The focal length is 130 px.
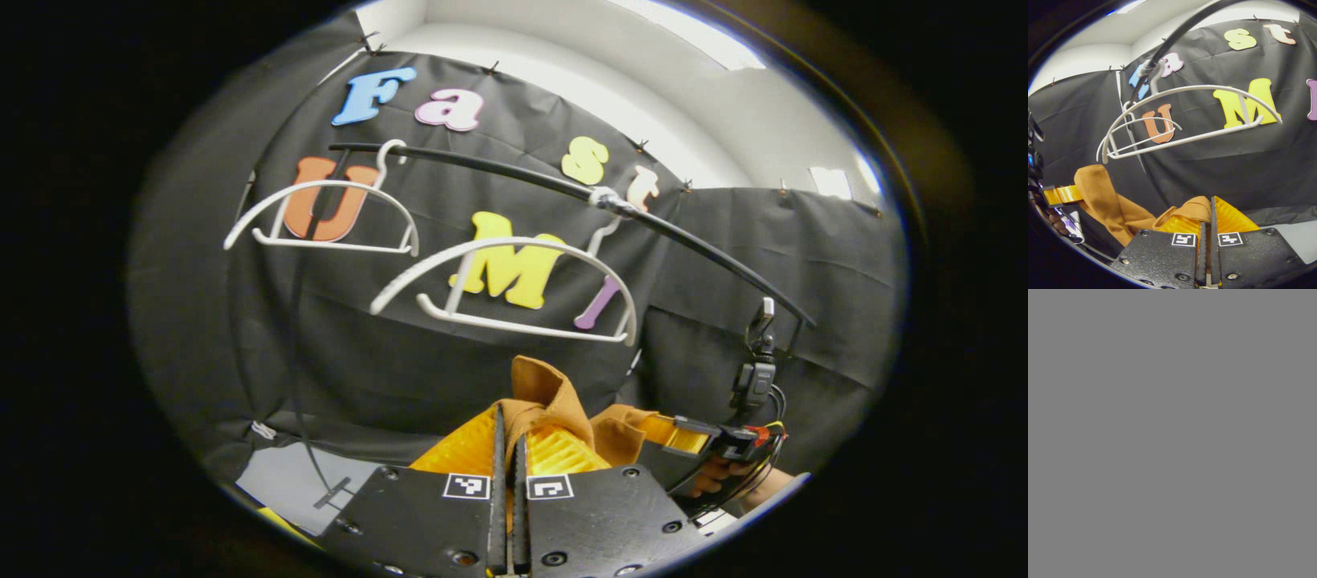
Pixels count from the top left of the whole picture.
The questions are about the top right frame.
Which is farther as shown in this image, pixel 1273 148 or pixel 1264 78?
pixel 1273 148

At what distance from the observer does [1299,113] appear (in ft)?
1.392

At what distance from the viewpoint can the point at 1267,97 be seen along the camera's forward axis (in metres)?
0.523

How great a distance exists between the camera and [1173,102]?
86.0cm

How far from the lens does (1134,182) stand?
1.056m

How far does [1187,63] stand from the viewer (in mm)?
734

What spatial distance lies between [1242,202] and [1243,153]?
48.8 centimetres

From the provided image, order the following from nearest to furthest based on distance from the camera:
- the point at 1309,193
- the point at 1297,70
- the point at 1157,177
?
the point at 1297,70 → the point at 1309,193 → the point at 1157,177

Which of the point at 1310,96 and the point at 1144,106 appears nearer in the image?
the point at 1310,96

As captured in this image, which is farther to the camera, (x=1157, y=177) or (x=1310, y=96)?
(x=1157, y=177)

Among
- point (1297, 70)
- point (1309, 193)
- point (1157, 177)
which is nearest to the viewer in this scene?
point (1297, 70)

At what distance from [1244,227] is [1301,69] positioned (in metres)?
0.900

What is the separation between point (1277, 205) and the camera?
26.67 inches

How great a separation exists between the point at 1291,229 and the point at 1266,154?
939mm

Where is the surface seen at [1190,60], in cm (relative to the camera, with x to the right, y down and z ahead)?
(7.8, -65.6, 71.1)

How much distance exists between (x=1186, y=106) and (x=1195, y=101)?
72 mm

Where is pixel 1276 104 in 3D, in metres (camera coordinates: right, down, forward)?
(0.546, -0.260, 0.504)

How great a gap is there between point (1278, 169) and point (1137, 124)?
1145 millimetres

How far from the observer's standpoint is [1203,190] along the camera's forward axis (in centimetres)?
93.3

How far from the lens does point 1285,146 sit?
53.3 cm

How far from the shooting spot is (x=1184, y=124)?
853 mm

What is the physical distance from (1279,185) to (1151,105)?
3.813ft

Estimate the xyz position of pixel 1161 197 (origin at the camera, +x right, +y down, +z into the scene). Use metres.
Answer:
(-0.134, 0.590, 1.204)
